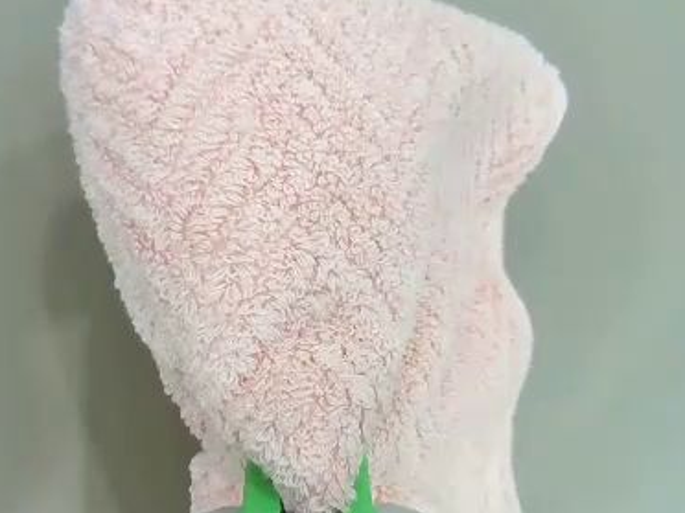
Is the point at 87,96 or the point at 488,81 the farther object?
the point at 488,81

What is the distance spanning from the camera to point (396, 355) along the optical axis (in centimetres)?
13.2

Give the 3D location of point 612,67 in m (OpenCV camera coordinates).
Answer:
(0.176, -0.125, 0.402)

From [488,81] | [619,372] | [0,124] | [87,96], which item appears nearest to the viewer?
[87,96]

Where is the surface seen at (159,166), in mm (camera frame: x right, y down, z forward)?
(-33, -17, 119)

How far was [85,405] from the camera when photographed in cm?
21.7

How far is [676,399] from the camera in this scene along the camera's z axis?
18.56 inches

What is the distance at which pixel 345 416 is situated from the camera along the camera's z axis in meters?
0.124

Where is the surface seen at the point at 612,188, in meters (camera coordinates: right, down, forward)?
(0.171, -0.044, 0.401)

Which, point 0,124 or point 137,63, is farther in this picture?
point 0,124

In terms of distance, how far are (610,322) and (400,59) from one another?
323 millimetres

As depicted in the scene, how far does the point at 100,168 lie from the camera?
118 mm

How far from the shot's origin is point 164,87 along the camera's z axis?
0.389 ft

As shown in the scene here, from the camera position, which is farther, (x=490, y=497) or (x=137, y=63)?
(x=490, y=497)

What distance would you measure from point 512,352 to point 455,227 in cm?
3.9

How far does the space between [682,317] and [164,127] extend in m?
0.464

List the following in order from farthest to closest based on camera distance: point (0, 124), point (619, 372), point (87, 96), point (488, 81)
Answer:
point (619, 372) > point (0, 124) > point (488, 81) > point (87, 96)

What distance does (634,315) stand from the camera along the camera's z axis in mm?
422

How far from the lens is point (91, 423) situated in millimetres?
218

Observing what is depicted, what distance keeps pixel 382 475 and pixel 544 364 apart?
0.249 meters

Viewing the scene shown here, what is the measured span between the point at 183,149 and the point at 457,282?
68 millimetres

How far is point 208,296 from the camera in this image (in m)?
0.120

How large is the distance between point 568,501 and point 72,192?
1.116 ft
